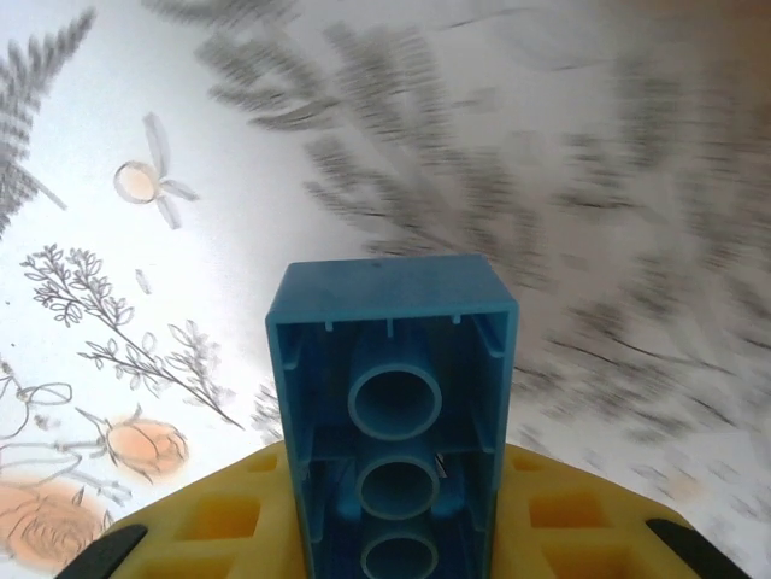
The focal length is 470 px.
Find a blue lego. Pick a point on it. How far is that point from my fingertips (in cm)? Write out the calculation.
Where the fingertips would meet: at (395, 468), depth ≈ 9.3 cm
Blue lego: at (392, 350), depth ≈ 6.5 cm
Ahead = object depth - fingertip depth = 6.5 - 9.3 = -2.8 cm
Right of the fingertips ≈ -0.1 cm
Down from the fingertips ≈ -2.7 cm
Straight-line distance = √(ahead² + right² + down²) = √((-2.8)² + (-0.1)² + (-2.7)²) = 3.9 cm
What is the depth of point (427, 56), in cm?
9.3
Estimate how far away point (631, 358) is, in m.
0.12
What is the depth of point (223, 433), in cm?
11.8
